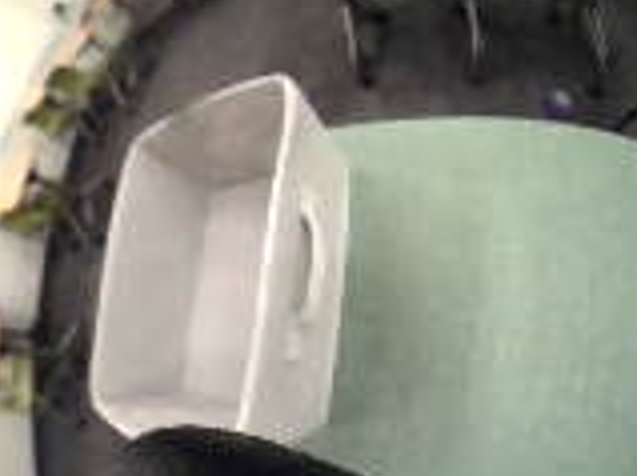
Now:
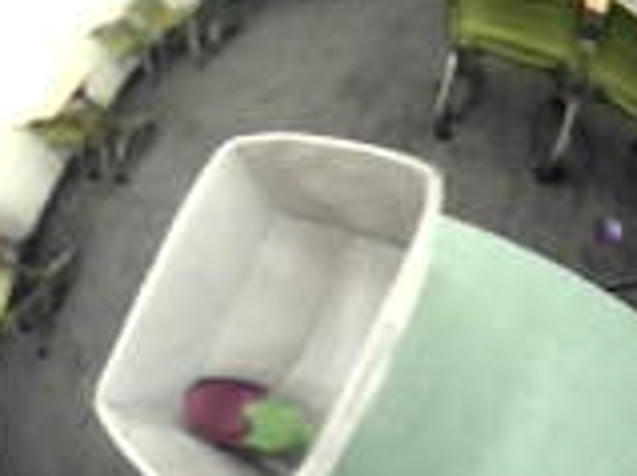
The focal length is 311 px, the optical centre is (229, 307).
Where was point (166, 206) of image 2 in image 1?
hidden
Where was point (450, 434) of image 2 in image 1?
[435, 312]
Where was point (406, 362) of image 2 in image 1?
[363, 264]
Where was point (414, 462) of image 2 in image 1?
[411, 354]
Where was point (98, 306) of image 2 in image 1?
hidden
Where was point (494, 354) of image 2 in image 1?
[445, 219]
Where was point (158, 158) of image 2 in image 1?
hidden
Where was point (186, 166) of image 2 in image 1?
hidden
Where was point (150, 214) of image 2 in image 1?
hidden
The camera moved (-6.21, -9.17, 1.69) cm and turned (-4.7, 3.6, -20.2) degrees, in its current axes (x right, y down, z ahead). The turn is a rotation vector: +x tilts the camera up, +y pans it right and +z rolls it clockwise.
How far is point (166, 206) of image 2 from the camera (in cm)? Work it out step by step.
Match in image 1: hidden, so can't triangulate
Estimated depth ~ 172.7 cm
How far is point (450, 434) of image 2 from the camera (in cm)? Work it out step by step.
Match in image 1: (435, 312)
Lens distortion: too large to triangulate
Estimated depth ~ 28.9 cm
